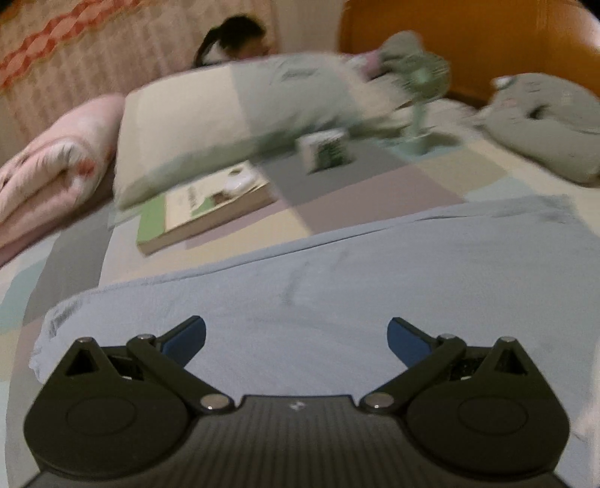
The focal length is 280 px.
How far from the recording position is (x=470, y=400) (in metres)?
0.054

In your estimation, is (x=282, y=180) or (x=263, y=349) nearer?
(x=263, y=349)

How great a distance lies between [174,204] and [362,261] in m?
0.351

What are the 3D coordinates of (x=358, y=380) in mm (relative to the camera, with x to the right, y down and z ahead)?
(54, 111, 227)

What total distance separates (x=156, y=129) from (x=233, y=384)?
0.547m

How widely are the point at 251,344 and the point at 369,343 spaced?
0.117 m

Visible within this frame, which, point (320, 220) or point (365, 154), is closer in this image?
point (320, 220)

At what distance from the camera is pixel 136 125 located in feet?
1.743

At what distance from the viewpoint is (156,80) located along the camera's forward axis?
163.2cm

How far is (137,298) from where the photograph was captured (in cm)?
34.3

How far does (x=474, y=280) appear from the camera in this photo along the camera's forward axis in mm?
272

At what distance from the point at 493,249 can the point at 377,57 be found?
32.62 inches

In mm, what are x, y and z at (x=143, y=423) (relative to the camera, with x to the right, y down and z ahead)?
(-36, 39, 49)

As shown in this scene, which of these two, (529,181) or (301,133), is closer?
(529,181)

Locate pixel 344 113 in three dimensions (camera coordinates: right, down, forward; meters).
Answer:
(0.101, -0.303, 0.546)

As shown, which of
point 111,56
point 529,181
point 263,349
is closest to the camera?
point 263,349

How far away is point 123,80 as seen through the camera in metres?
1.499

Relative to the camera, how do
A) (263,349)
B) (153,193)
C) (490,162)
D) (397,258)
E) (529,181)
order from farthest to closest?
(153,193) → (490,162) → (529,181) → (397,258) → (263,349)

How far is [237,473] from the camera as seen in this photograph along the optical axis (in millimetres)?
39

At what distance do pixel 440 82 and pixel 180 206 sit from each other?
21.28 inches

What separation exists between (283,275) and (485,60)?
3.005ft

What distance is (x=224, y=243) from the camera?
397 mm

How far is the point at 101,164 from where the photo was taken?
22.22 inches
